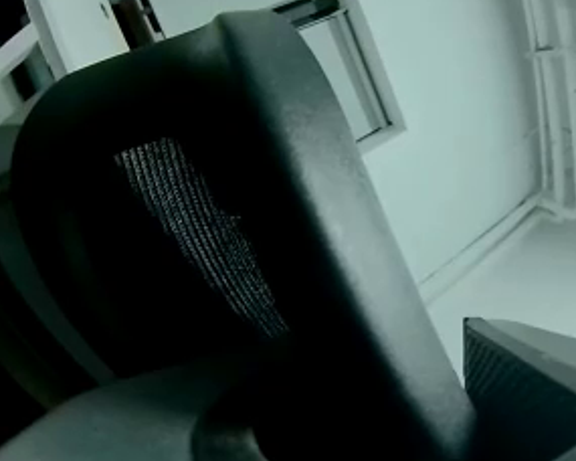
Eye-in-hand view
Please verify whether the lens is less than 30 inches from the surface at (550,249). no
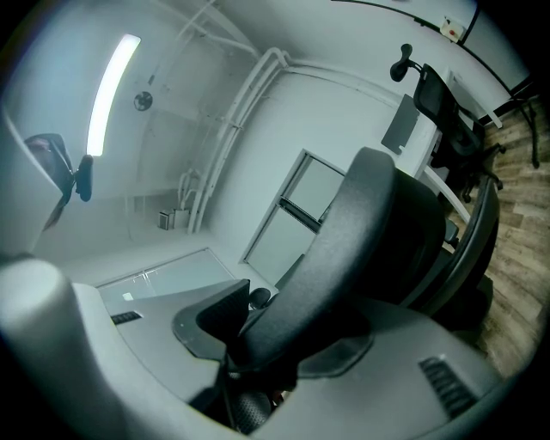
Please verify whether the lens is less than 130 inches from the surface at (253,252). yes
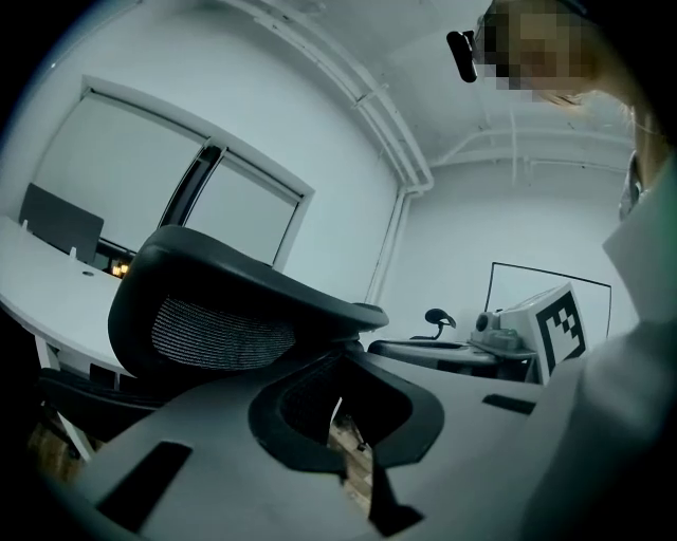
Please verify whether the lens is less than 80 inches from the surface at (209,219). yes
